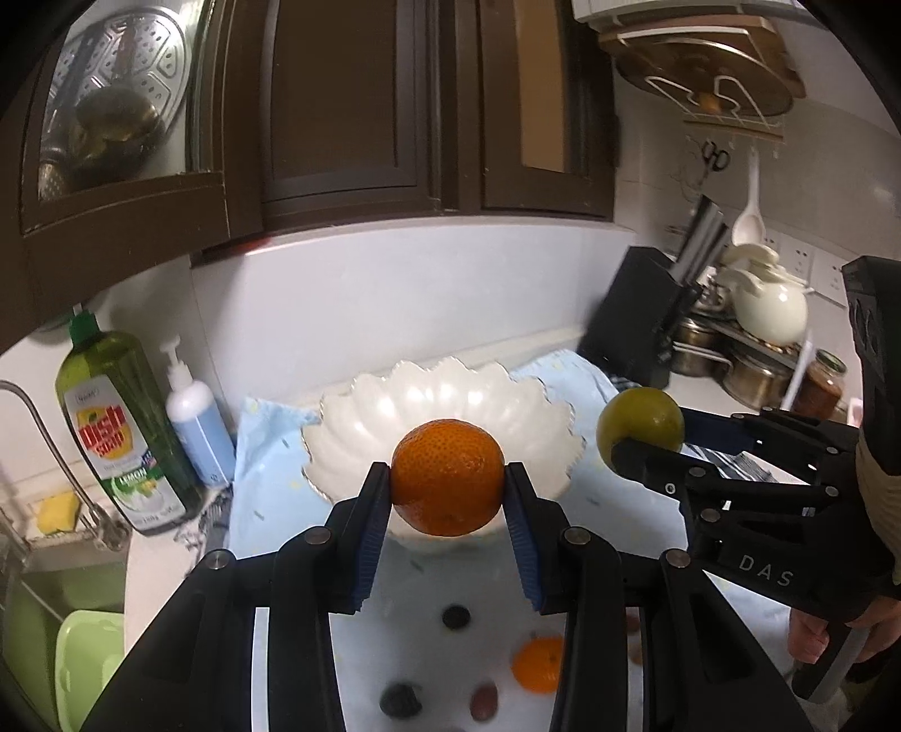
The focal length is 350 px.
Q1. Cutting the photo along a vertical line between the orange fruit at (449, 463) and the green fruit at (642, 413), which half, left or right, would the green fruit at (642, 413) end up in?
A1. right

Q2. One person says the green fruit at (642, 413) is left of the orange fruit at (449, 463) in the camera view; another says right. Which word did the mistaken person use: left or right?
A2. left

